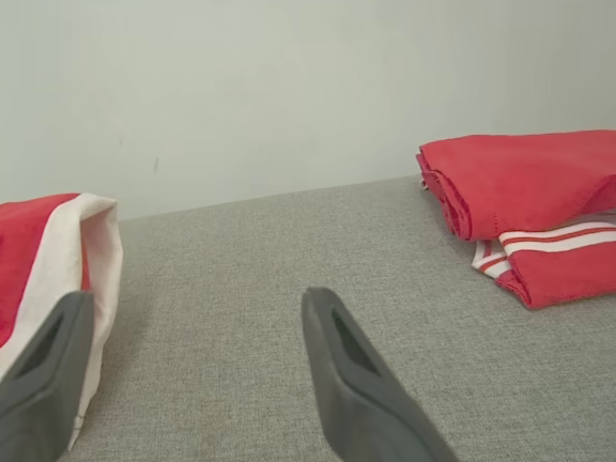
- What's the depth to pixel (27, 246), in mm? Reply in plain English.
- Pixel (27, 246) appears at a camera distance of 202 mm.
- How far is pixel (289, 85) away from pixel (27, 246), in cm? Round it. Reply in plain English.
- Pixel (289, 85) and pixel (27, 246) sit about 43 cm from each other.
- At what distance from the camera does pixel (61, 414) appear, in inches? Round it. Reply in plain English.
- Pixel (61, 414) sits 3 in from the camera.
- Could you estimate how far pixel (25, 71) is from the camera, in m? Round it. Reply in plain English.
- Looking through the camera, pixel (25, 71) is about 0.55 m away.
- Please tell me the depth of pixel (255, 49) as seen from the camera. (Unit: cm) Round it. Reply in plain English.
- The estimated depth of pixel (255, 49) from the camera is 57 cm.
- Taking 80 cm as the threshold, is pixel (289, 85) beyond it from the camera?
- Nope.
